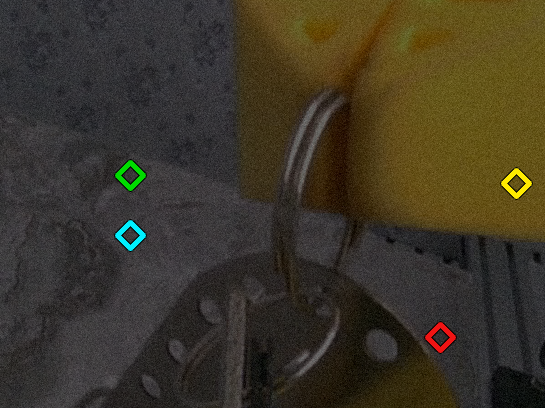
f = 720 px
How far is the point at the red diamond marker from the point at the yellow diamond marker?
around 52.0 centimeters
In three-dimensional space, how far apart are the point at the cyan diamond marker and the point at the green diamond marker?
around 9.3 centimeters
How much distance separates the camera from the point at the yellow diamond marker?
around 8.6 centimeters
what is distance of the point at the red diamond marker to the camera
around 58.2 centimeters
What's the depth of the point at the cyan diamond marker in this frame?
around 58.0 centimeters
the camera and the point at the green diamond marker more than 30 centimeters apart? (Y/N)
Y
